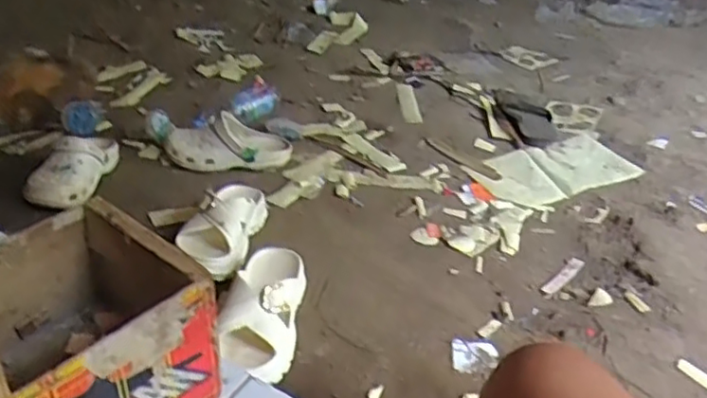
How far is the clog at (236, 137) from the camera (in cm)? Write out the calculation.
Edge pixels: (163, 146), (290, 142)
Real size ≈ 25.1 cm
Apparent size = √((290 − 163)² + (146 − 142)²) = 127 px
Focal length ≈ 640 px
Distance from the camera = focal length × real size ÷ apparent size = 640 × 25.1 ÷ 127 = 126.5 cm
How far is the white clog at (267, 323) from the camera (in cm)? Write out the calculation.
Edge pixels: (278, 247), (255, 377)
Real size ≈ 17.4 cm
Apparent size = √((278 − 255)² + (377 − 247)²) = 132 px
Distance from the camera = focal length × real size ÷ apparent size = 640 × 17.4 ÷ 132 = 84.4 cm
